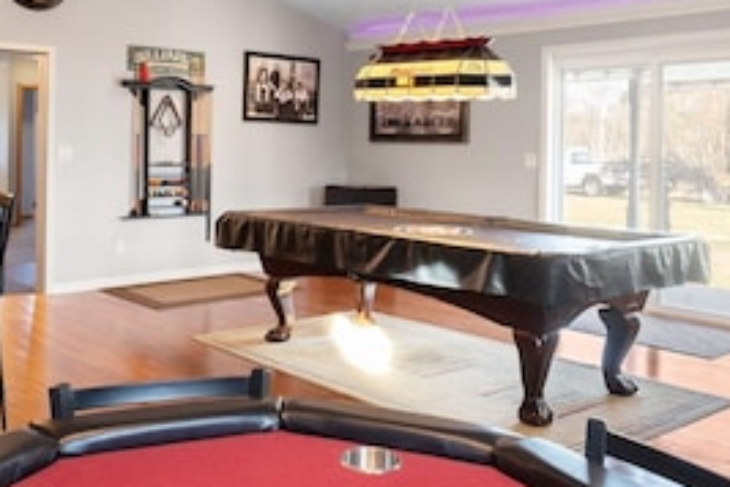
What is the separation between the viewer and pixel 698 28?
6.19 metres

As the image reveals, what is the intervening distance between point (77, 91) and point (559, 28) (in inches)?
153

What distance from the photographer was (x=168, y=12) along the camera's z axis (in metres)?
6.96

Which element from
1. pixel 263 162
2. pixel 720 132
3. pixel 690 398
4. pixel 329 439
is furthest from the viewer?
pixel 263 162

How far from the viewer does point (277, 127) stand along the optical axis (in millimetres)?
8014

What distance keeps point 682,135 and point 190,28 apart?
401cm

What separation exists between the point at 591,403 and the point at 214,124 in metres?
4.35

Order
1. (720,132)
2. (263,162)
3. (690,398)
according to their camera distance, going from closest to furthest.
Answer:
(690,398), (720,132), (263,162)

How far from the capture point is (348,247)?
4.35 meters

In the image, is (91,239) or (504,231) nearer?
(504,231)

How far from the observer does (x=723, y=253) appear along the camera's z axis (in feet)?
21.3

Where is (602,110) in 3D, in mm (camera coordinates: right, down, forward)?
(1855, -1074, 6908)

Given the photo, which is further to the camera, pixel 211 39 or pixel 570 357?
pixel 211 39

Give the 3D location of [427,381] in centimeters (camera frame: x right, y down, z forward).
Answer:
(30, 69, 455)

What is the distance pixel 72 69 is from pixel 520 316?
4.27m

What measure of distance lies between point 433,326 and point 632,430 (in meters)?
2.08

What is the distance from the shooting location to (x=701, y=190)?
6.42 meters

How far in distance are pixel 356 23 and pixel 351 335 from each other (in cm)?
387

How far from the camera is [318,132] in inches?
331

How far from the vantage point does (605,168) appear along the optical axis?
22.7 feet

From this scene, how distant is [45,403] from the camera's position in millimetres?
3905

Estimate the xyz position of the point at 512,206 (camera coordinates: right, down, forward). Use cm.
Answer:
(121, -34, 735)

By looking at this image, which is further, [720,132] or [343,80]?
[343,80]
